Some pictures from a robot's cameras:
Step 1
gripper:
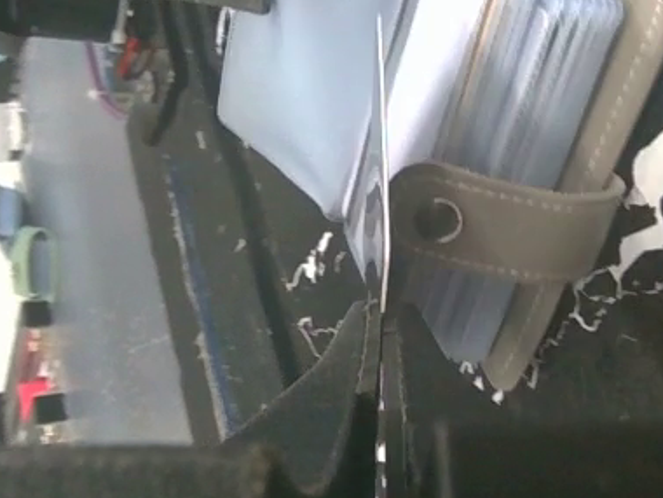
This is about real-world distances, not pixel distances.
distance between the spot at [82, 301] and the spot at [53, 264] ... 15 cm
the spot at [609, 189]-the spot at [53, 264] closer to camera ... the spot at [609, 189]
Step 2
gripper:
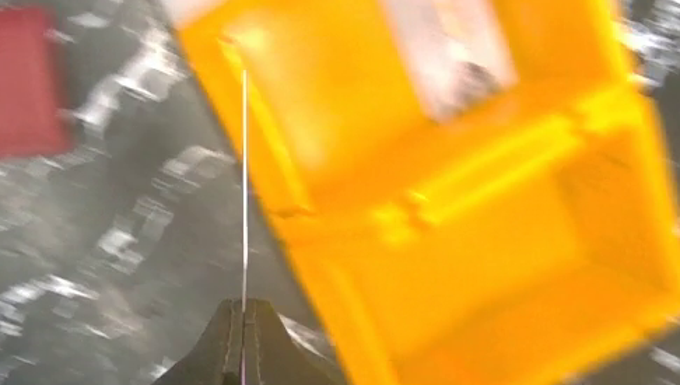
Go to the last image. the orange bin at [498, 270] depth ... 39 cm
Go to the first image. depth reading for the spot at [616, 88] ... 15 cm
